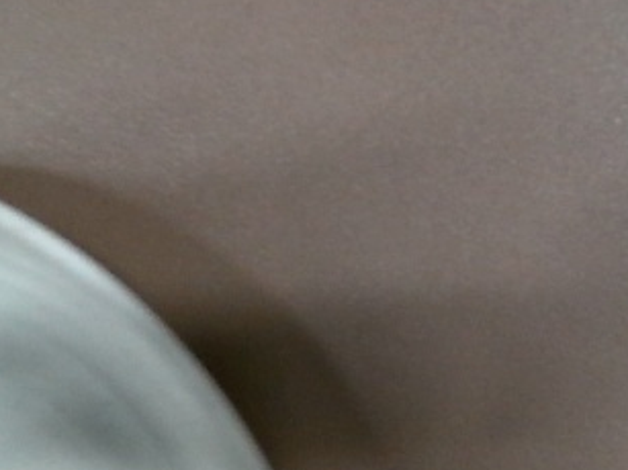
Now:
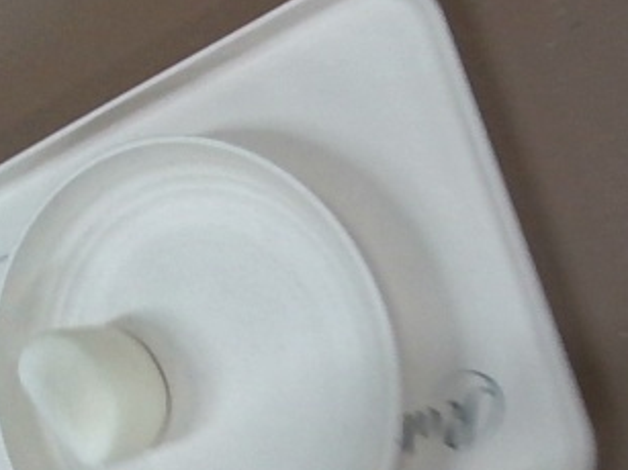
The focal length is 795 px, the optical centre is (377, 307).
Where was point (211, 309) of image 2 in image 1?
out of view
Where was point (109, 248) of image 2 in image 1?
out of view
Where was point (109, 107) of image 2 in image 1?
out of view
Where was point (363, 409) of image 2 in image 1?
out of view
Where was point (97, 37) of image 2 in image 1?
out of view
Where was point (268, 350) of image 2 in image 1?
out of view
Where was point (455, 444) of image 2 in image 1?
out of view
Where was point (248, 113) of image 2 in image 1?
out of view
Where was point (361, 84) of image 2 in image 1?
out of view
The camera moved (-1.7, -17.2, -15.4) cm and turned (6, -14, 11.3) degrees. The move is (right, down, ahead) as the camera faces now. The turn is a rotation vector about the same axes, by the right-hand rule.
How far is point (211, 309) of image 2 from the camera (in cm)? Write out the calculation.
Match in image 1: out of view, so can't triangulate
Estimated depth ≈ 33.0 cm
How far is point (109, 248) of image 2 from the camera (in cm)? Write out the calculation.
Match in image 1: out of view, so can't triangulate
Estimated depth ≈ 33.9 cm
